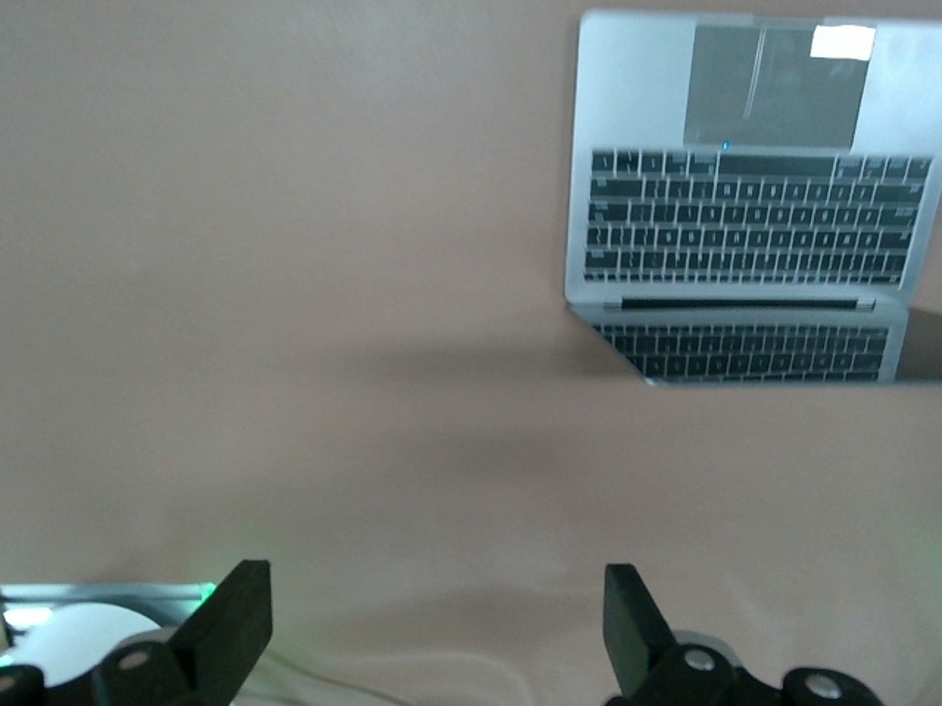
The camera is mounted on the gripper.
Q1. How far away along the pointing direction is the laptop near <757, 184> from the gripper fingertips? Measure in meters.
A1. about 0.296 meters

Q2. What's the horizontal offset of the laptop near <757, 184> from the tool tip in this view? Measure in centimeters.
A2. 23.0 centimeters to the right

